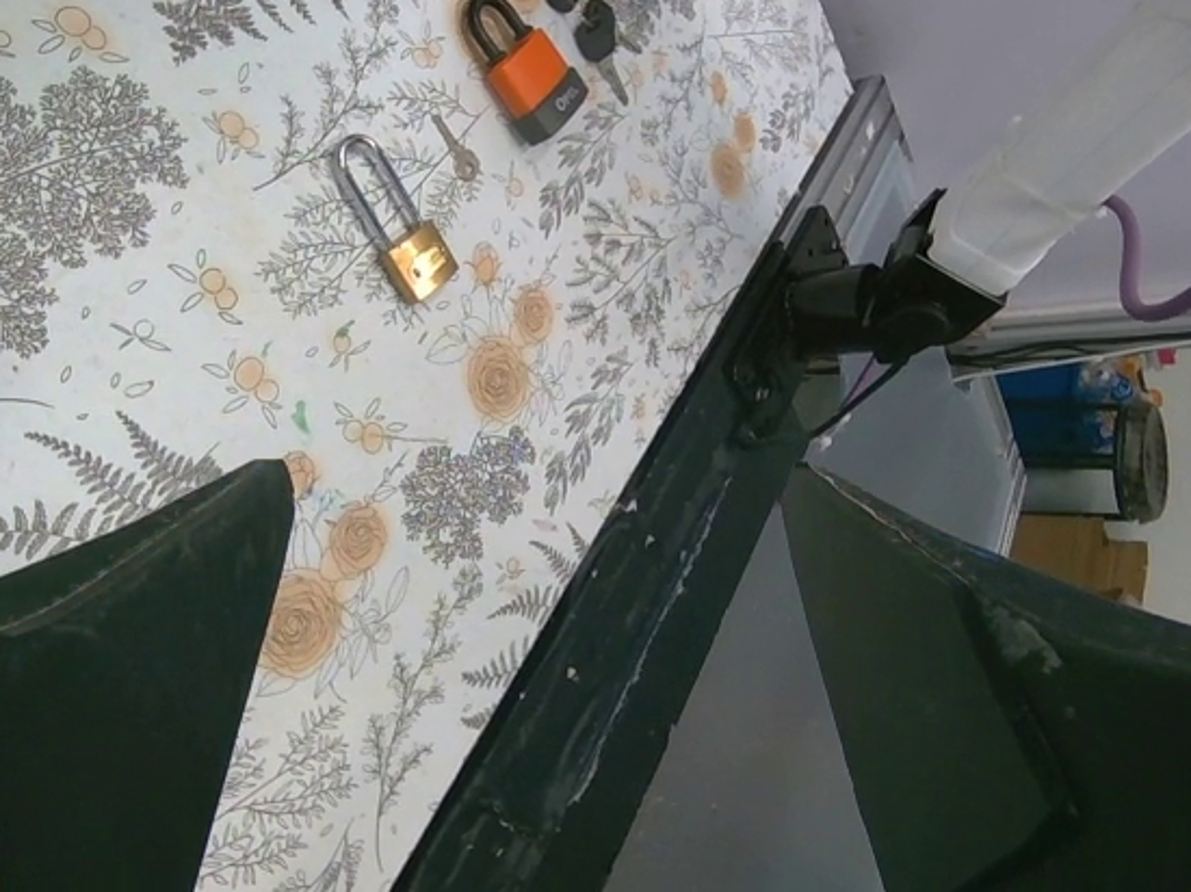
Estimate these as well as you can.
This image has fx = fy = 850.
Question: What's the physical length of the small brass padlock near <416, 258> (mm)? A rough figure will do. Return JSON.
Answer: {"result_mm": 74}

Question: What does the orange padlock near <531, 79> measure lengthwise (mm)? A rough figure will do. Return JSON.
Answer: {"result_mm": 72}

Question: Tell me the distance between the camera and the key near <464, 161>. Give it in mm. A rough figure will do. Return JSON.
Answer: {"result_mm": 404}

